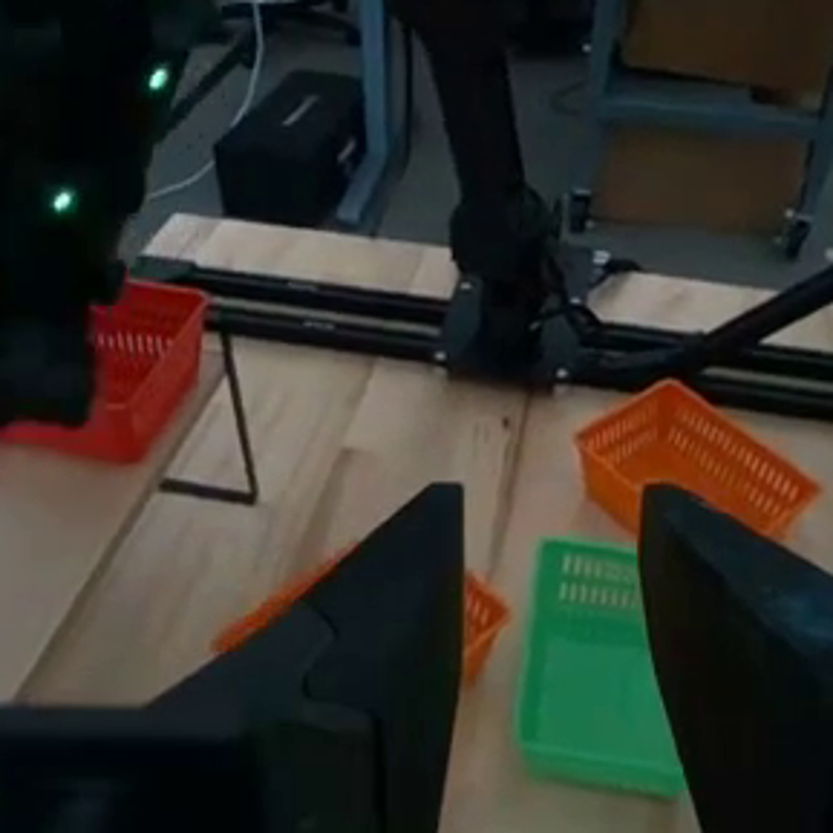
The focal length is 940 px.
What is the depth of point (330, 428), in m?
0.79
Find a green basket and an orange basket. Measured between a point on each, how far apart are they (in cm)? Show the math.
Green basket: at (600, 632), depth ~ 64.2 cm
Orange basket: at (664, 439), depth ~ 75.7 cm
Difference in the image plane ~ 14.1 cm
Depth difference = 75.7 - 64.2 = 11.5 cm
Straight-line distance = sqrt(difference in the image plane**2 + depth difference**2) = sqrt(14.1**2 + 11.5**2) = 18.2 cm
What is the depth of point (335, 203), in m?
2.61
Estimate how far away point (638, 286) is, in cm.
96.1
